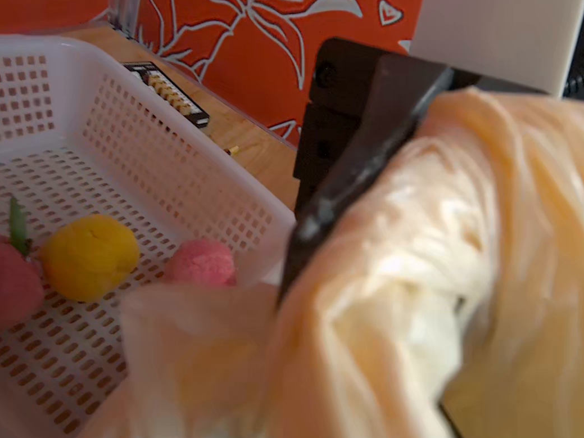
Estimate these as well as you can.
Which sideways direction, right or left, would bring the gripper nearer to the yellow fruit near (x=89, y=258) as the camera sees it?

left

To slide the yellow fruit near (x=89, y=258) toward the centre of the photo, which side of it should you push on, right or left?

left

